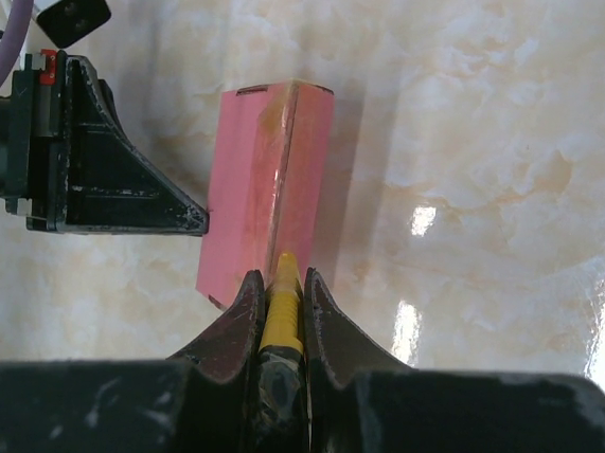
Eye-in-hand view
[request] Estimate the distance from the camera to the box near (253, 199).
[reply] 21.6 centimetres
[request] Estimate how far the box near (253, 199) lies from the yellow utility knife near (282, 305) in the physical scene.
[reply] 10.9 centimetres
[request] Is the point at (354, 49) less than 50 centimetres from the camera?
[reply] yes
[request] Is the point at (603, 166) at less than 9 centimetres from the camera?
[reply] no
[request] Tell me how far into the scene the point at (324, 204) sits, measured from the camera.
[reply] 25.6 centimetres
